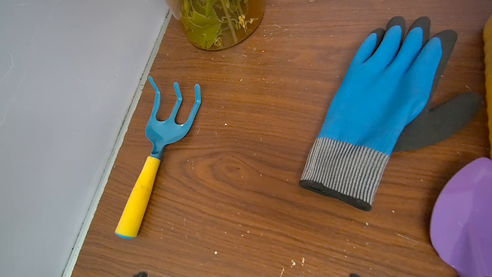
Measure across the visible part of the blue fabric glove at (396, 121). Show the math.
True size ~ 22.9 cm
Edge pixels: (354, 206), (442, 31)
Size in the image = sqrt((442 - 354)**2 + (206 - 31)**2) = 196 px
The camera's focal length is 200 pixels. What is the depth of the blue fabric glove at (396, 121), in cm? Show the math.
Depth = focal length * true size / size in the image = 200 * 22.9 / 196 = 23.4 cm
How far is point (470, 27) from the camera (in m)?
0.260
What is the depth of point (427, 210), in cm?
21.0
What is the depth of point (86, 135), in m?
0.303
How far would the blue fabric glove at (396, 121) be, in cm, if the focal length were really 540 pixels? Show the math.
Depth = focal length * true size / size in the image = 540 * 22.9 / 196 = 63.1 cm
